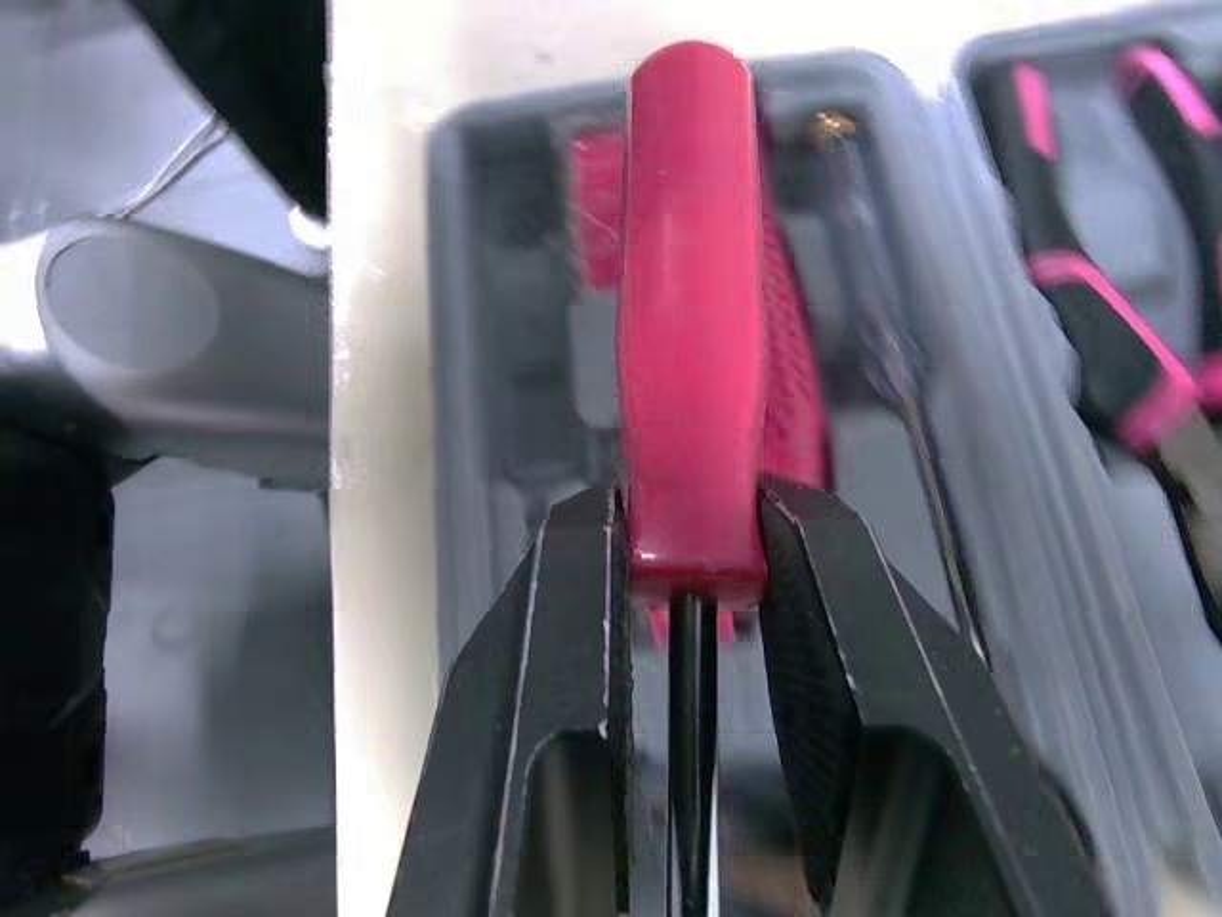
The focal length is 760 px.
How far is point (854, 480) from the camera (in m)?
0.15
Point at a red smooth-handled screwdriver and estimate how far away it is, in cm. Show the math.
Pixel: (690, 281)
Edges: (625, 479), (757, 479)
Apparent size = 757 - 625 = 132 px
Physical size ≈ 1.6 cm
Distance = focal length × physical size / apparent size = 760 × 1.6 / 132 = 9.2 cm
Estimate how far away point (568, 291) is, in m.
0.17
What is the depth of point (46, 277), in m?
0.27
